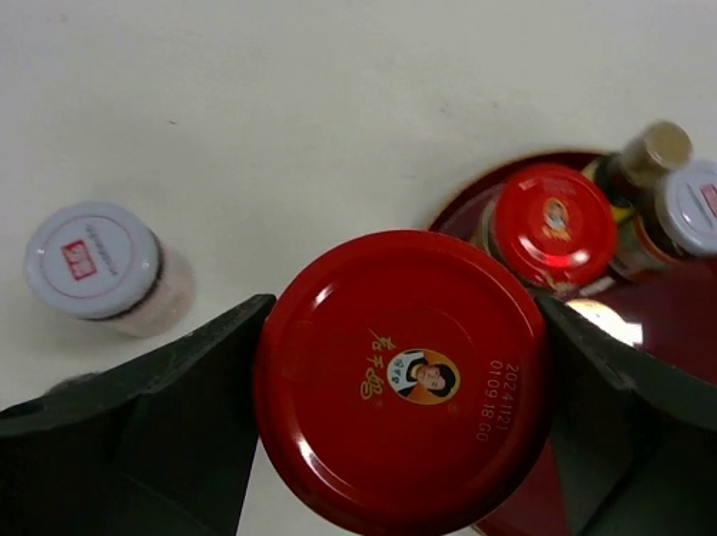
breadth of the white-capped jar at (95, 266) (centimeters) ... 5.9
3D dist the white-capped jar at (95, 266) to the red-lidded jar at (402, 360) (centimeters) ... 23.4
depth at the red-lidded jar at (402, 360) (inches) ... 4.7
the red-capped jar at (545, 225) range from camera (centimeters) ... 28.4
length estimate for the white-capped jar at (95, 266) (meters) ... 0.106
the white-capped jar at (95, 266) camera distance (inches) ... 11.2
